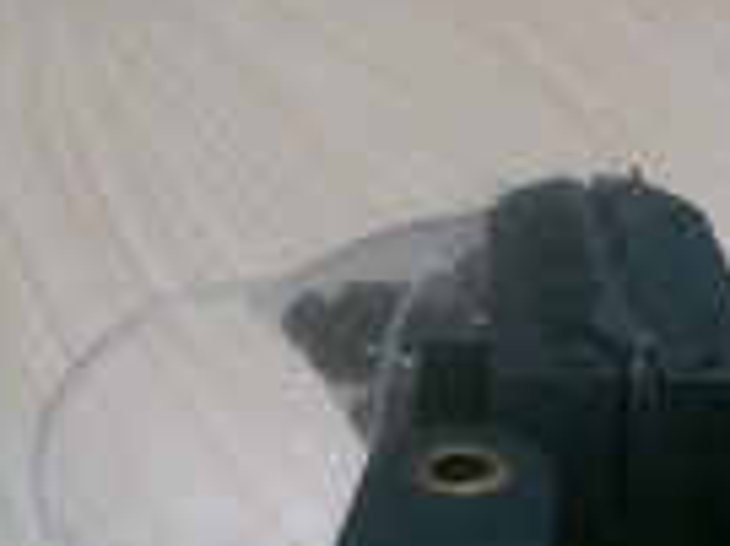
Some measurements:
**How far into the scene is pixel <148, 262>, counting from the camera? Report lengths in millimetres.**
The camera is 348 mm from pixel <148, 262>.

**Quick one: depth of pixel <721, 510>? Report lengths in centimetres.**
8.0 cm or so.

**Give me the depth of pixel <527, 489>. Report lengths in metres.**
0.071 m.

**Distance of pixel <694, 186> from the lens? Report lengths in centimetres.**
38.3 cm or so.

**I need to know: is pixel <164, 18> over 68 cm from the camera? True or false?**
false

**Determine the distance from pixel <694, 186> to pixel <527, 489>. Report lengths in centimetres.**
It's about 33.1 cm.

